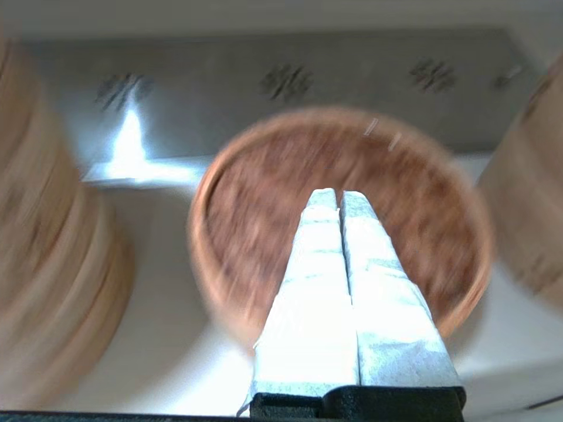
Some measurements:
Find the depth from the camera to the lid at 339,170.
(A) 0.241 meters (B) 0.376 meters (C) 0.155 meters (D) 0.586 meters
(B)
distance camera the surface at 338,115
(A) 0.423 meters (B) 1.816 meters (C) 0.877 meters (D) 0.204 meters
(A)
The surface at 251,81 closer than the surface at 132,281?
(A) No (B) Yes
(A)
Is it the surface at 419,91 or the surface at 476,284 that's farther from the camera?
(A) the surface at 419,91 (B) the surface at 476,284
(A)
